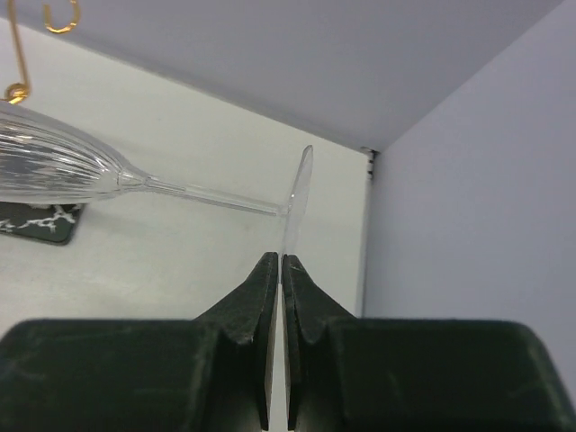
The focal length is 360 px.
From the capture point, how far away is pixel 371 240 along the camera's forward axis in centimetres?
73.8

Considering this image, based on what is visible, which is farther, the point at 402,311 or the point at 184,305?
the point at 402,311

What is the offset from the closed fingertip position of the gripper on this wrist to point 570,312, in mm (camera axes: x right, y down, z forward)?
(293, 81, 209)

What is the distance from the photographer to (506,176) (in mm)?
474

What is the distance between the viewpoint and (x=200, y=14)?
0.56 meters

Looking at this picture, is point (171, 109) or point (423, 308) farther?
point (171, 109)

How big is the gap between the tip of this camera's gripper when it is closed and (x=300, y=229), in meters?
0.52

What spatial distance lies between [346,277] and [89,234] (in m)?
0.45

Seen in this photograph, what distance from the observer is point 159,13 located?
0.57 m

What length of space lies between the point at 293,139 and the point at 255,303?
2.196 feet

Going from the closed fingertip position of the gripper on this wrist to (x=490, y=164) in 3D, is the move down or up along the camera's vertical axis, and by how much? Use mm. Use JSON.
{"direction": "up", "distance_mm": 91}

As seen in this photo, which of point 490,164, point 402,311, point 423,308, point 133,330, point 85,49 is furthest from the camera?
point 85,49

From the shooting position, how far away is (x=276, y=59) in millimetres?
617

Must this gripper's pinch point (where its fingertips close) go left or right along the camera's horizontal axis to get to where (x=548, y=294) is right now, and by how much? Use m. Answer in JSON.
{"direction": "right", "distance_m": 0.290}

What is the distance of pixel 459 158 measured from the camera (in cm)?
56.8

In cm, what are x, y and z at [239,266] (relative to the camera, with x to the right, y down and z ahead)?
(-7.9, 8.9, 60.6)

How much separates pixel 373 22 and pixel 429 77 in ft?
0.49

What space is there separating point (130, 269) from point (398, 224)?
47.4cm

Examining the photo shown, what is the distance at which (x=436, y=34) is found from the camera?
0.53m

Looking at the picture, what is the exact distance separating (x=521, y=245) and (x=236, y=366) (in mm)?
482

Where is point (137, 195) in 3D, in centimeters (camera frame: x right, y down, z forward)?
(-24.7, -3.2, 58.6)

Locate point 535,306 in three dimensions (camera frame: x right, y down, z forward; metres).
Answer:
(0.279, 0.102, 0.392)

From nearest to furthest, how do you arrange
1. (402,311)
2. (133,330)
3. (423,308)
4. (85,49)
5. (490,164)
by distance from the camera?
1. (133,330)
2. (490,164)
3. (423,308)
4. (402,311)
5. (85,49)

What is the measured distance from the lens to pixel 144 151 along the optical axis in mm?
614

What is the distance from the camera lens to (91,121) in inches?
23.60

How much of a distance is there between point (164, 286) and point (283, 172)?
0.31 meters

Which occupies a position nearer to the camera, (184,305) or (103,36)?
(184,305)
